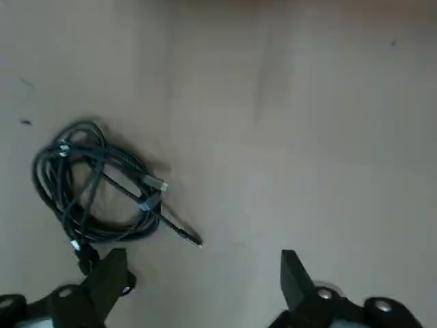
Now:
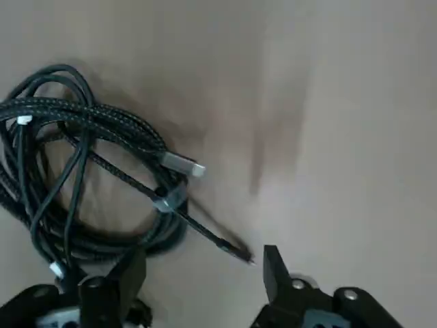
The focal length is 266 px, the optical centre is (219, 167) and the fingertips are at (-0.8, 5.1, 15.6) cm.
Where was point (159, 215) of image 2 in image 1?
[142, 213]
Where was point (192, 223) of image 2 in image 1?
[162, 218]
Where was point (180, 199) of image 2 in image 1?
[154, 204]
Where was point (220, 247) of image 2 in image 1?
[179, 234]
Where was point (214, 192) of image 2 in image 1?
[177, 198]
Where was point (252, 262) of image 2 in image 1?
[201, 245]
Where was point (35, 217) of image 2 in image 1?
[65, 211]
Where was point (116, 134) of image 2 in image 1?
[117, 163]
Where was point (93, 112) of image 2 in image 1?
[104, 150]
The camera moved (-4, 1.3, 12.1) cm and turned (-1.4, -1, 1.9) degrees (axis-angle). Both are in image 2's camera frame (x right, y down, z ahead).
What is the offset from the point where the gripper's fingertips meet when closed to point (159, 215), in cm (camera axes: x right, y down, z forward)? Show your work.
Same point in image 1: (142, 213)
Lens distortion: small, but the point shifts too little to triangulate reliably
Depth by eye: about 19.4 cm
Right of the camera = (x - centre x) * depth / focal length = (159 - 219) * 19.4 / 266 = -4.4 cm
Down from the camera = (y - centre y) * depth / focal length = (215 - 167) * 19.4 / 266 = 3.5 cm
Offset = (right, down, depth) - fingertips = (-4.4, 3.5, 19.4) - (-0.8, 5.1, 15.6) = (-3.6, -1.6, 3.8) cm
Is that point where the fingertips would close? no
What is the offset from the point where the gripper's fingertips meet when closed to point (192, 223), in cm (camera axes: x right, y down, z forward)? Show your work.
Same point in image 1: (162, 218)
Lens distortion: small
Without the rotation = (162, 218) rotated by (1.4, 1, -1.9) degrees = (169, 213)
Parallax in x = 169 - 192 = -23 px
Pixels from centre = 169 - 219 = -50 px
Depth = (focal length * move right - pixels from centre * move ahead) / parallax = (266 * (-4) - (-50) * 12.1) / (-23) = (-1064 - (-605)) / (-23) = -459 / (-23) = 20.0 cm
Right of the camera = (x - centre x) * depth / focal length = (192 - 219) * 20.0 / 266 = -2.0 cm
Down from the camera = (y - centre y) * depth / focal length = (223 - 167) * 20.0 / 266 = 4.2 cm
Offset = (right, down, depth) - fingertips = (-2.0, 4.2, 20.0) - (-0.8, 5.1, 15.6) = (-1.2, -0.9, 4.4) cm
Is that point where the fingertips would close? no
